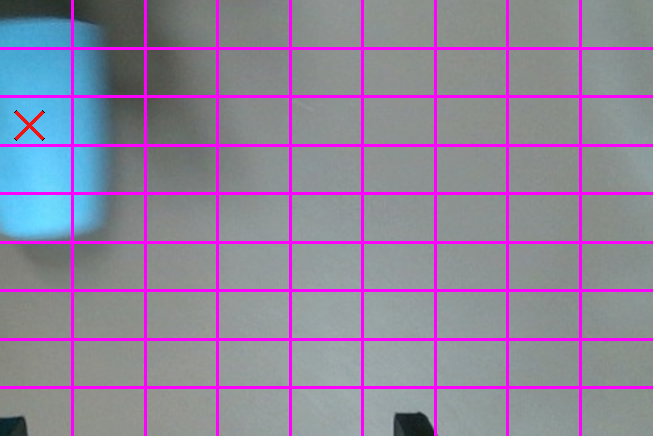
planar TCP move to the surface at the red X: Left 10.1 centimetres, up 7.9 centimetres.
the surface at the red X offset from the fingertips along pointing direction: 16.0 centimetres.
